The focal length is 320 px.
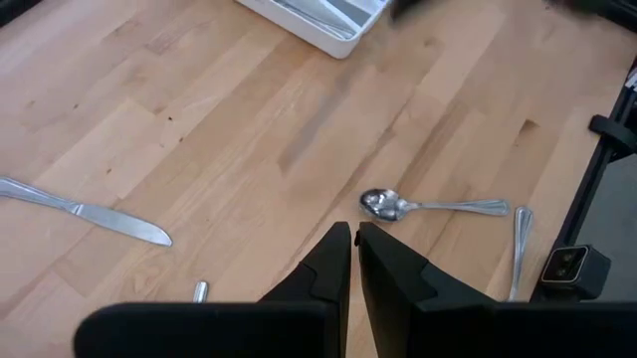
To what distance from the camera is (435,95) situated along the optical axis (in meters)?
0.423

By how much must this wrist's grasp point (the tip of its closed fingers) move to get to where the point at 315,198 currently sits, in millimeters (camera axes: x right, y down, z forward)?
(-17, -1, 255)

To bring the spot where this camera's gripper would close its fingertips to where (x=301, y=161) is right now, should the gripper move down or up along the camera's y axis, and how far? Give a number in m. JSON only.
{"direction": "up", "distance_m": 0.043}

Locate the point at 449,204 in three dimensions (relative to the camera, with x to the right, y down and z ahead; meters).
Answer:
(0.148, 0.026, 0.370)

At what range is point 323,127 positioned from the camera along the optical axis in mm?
397

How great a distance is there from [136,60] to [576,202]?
0.577 metres

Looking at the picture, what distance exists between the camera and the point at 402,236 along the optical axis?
1.166 feet

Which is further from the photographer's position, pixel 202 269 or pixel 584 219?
pixel 584 219

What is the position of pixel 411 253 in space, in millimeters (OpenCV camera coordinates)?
(22, 18, 80)

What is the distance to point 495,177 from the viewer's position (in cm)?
38.7

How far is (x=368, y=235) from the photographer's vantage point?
0.309 feet

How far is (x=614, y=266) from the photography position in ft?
1.168

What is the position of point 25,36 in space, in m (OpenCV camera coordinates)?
(-0.386, -0.191, 0.418)

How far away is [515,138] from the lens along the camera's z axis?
408 mm

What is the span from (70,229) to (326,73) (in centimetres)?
34.6

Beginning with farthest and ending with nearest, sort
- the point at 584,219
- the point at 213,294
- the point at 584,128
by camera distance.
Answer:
1. the point at 584,128
2. the point at 584,219
3. the point at 213,294

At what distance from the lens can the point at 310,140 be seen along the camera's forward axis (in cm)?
38.9

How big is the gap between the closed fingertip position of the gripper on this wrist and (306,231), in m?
0.245

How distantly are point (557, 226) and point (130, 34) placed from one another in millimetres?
590

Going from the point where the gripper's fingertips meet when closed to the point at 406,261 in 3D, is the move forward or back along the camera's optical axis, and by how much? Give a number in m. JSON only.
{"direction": "back", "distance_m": 0.035}

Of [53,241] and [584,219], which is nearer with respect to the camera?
[53,241]

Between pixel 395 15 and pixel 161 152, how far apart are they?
1.221 ft

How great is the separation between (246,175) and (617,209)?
44.3 centimetres

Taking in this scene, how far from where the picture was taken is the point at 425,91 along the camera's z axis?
425 mm

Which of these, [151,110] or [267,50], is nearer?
[151,110]

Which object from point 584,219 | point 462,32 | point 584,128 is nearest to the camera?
point 584,219

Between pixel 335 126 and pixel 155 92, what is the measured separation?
22.9cm
